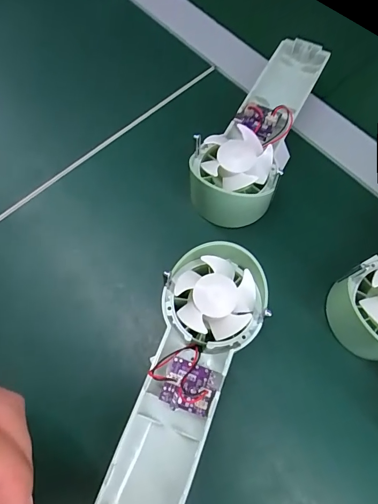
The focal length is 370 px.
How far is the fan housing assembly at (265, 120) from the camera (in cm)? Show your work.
Edge pixels: (287, 38), (213, 223)
Physical span: about 15.0 cm
Span in the image = sqrt((287 - 213)^2 + (223 - 38)^2) = 199 px
Depth = focal length * physical span / span in the image = 370 * 15.0 / 199 = 27.9 cm
